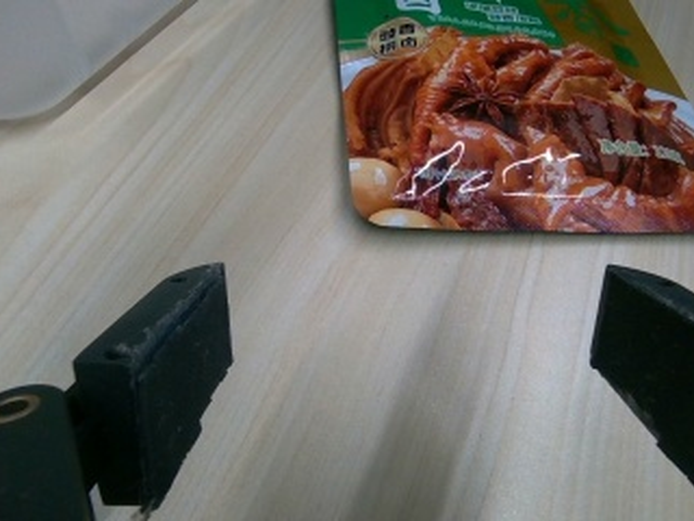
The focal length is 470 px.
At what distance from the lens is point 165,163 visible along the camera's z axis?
167mm

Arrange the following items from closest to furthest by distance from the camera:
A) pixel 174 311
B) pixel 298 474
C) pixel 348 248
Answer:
pixel 174 311, pixel 298 474, pixel 348 248

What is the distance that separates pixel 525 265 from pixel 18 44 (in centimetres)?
17.3

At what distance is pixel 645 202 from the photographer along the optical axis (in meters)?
0.174

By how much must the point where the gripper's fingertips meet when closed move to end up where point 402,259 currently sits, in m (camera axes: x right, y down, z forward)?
(0.003, -0.008, 0.047)

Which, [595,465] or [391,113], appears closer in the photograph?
[595,465]

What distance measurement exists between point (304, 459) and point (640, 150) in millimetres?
171

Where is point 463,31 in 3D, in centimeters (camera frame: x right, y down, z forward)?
(5.0, -9.9, 20.0)

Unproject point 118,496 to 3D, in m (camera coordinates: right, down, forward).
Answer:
(-0.031, 0.032, 0.064)

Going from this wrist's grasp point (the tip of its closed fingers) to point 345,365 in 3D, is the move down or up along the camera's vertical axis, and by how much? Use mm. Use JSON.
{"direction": "down", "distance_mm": 24}

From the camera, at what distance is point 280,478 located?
12.4 centimetres

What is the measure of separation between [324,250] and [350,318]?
25 mm

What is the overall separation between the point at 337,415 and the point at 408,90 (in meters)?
0.123

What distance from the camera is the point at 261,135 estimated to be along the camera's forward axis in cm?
17.8

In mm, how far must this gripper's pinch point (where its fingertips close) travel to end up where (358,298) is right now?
40

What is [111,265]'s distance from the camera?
147 mm

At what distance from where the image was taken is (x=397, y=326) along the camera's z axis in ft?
0.485

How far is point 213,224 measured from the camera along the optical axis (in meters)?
0.157

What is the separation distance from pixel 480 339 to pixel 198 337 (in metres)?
0.100

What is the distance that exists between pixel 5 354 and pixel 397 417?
10.9cm

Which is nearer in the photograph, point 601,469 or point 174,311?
point 174,311

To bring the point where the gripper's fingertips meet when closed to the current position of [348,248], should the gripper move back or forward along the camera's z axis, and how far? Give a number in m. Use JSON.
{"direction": "forward", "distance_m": 0.046}

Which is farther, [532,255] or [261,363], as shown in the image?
[532,255]

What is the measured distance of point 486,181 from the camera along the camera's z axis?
16.7 centimetres

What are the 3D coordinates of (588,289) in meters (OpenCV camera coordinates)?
(0.086, 0.010, 0.162)

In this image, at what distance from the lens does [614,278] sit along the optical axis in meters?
0.086

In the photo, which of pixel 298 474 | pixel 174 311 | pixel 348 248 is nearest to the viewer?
pixel 174 311
